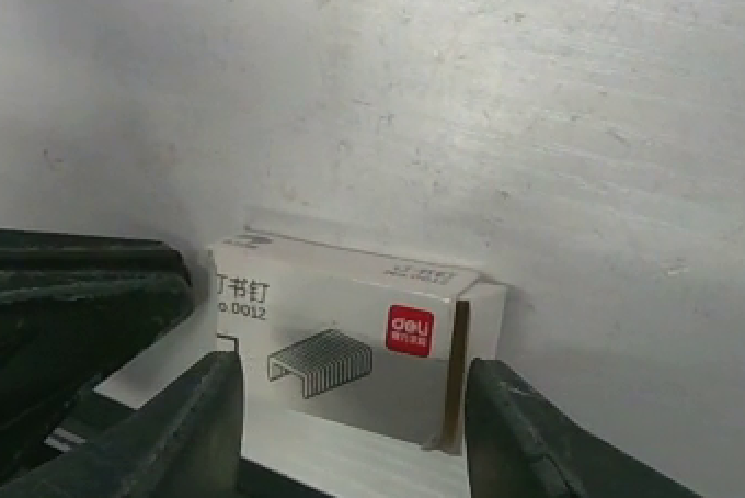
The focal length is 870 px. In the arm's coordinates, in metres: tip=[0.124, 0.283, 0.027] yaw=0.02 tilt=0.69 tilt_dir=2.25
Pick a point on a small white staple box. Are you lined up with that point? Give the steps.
Small white staple box: at (342, 334)
Where the gripper would land, going straight down: (371, 357)
Offset right in the image ≈ -0.006 m
Offset up in the image ≈ 0.003 m
Image right, in the arm's axes = (cos(yaw), sin(yaw)) = (cos(0.02), sin(0.02)) = (1.000, 0.020)
Image up, in the arm's axes = (-sin(yaw), cos(yaw)) = (-0.020, 1.000)
Move = offset right × image right + offset up × image up = -0.006 × (1.000, 0.020) + 0.003 × (-0.020, 1.000) = (-0.006, 0.003) m
Goal = tip + move = (0.124, 0.283) + (-0.006, 0.003) = (0.118, 0.286) m
Length of the move = √((-0.006)² + 0.003²) = 0.007 m
Lined up (within 0.02 m)? 0.007 < 0.02, so yes
